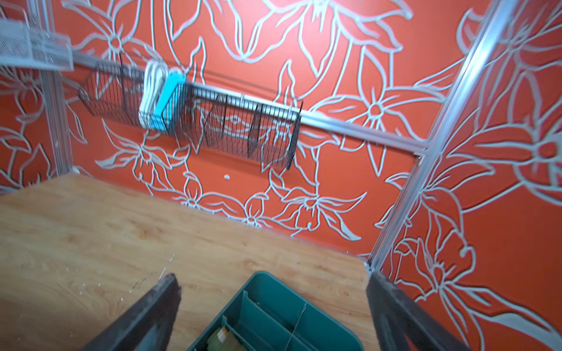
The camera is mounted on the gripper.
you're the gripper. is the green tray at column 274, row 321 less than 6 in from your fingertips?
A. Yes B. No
B
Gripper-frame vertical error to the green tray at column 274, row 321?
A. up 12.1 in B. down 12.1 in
B
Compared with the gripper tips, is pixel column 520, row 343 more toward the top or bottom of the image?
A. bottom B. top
A
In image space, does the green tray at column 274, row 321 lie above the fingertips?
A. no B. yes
A
